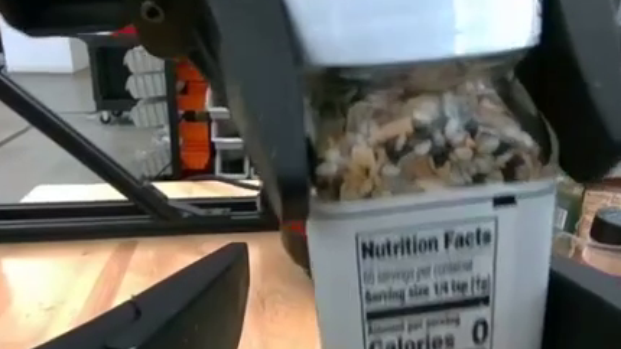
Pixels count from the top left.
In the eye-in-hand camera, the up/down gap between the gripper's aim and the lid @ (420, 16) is 2.1 inches up.
